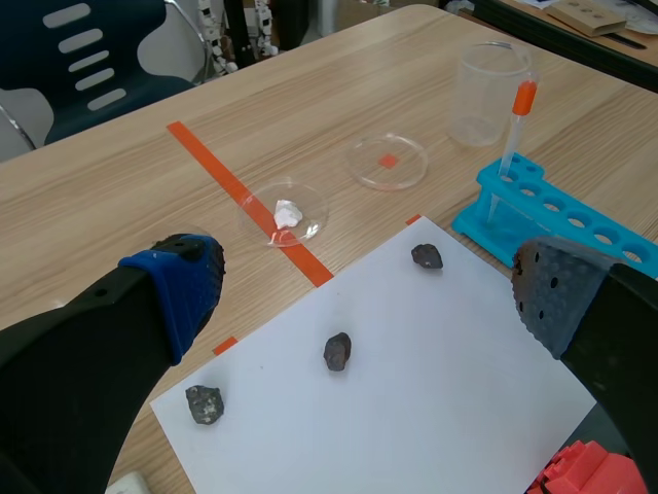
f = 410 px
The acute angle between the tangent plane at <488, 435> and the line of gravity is 90 degrees.
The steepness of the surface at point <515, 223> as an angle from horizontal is 1 degree.
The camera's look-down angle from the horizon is 51 degrees.
